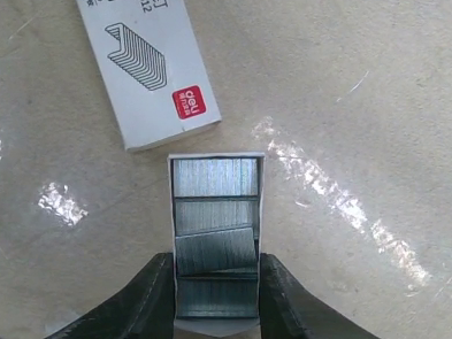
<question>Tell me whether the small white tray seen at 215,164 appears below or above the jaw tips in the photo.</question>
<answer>above</answer>
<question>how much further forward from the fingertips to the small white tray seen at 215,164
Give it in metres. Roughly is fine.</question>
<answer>approximately 0.02 metres</answer>
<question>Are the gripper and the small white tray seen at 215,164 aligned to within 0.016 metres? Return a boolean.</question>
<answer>false</answer>
